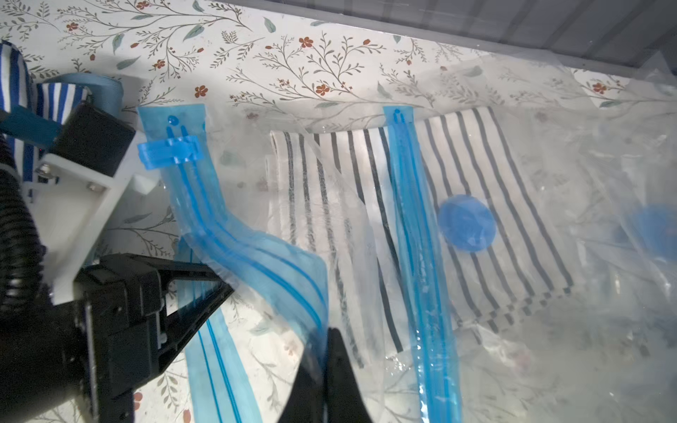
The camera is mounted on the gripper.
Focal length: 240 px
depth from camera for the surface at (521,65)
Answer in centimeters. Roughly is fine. Roughly 32cm.
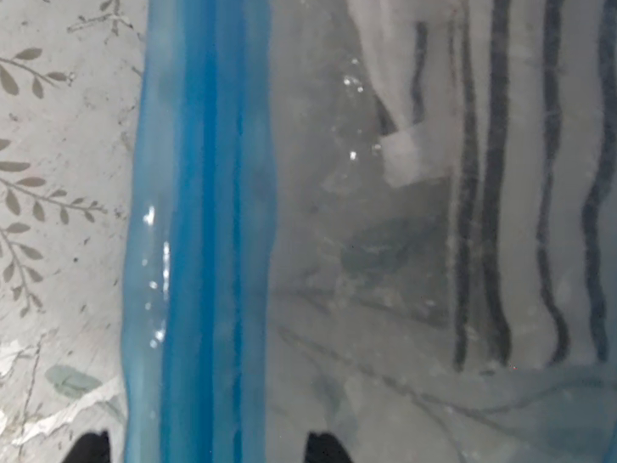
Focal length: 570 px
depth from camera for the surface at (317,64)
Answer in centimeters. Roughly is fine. Roughly 14cm.
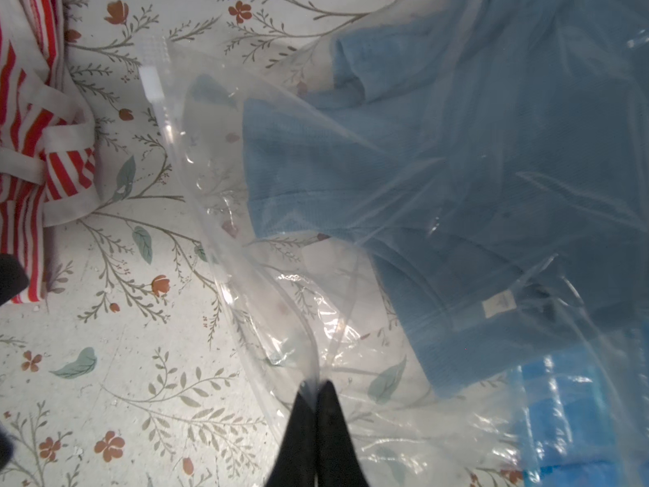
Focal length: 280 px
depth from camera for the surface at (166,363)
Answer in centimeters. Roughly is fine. Roughly 17cm.
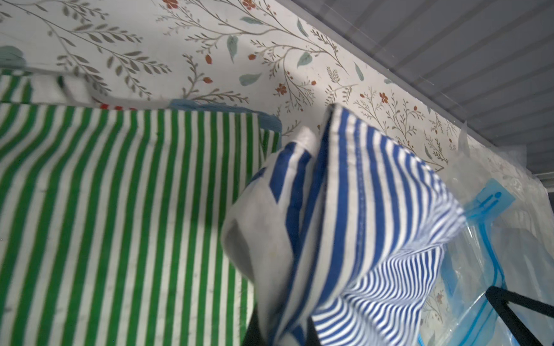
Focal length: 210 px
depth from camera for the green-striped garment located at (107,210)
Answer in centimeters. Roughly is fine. Roughly 13cm.
